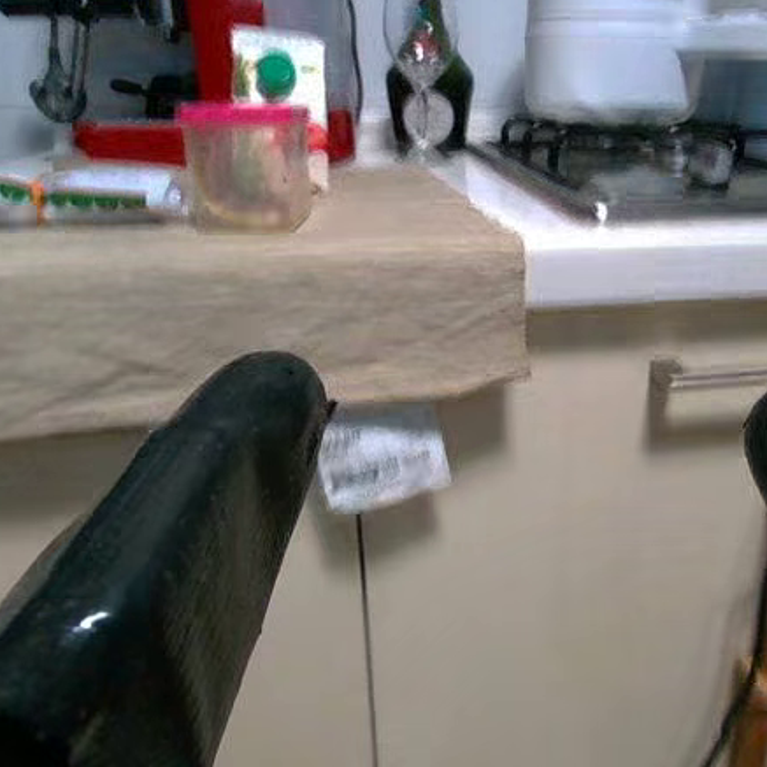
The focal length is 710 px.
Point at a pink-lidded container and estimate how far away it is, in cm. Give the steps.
Pixel: (246, 151)
Endpoints: (188, 167), (308, 167)
Apparent size = 308 - 188 = 120 px
Real size ~ 6.6 cm
Distance = focal length * real size / apparent size = 710 * 6.6 / 120 = 39.0 cm
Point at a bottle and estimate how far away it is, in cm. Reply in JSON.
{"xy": [448, 99], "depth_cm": 78.0}
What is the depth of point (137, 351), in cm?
35.8
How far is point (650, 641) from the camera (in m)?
0.55
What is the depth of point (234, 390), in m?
0.08
